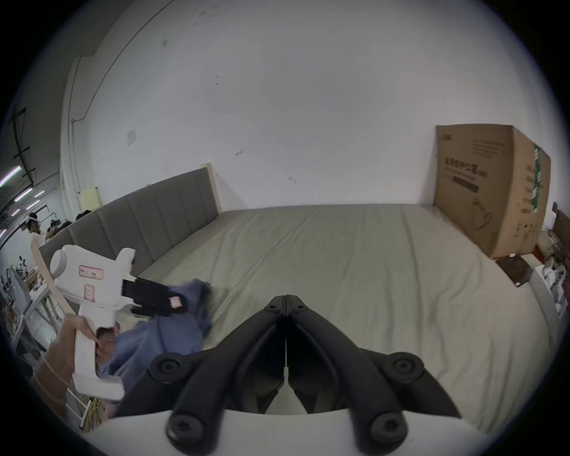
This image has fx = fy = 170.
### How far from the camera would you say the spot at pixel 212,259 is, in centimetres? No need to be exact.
62 cm

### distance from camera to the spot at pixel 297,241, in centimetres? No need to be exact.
66 cm

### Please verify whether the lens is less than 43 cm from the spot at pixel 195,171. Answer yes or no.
No

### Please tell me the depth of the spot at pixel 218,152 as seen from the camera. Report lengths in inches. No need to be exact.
41 in

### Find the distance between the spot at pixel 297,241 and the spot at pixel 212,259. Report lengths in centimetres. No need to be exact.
35 cm

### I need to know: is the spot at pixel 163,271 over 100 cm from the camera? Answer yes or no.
No

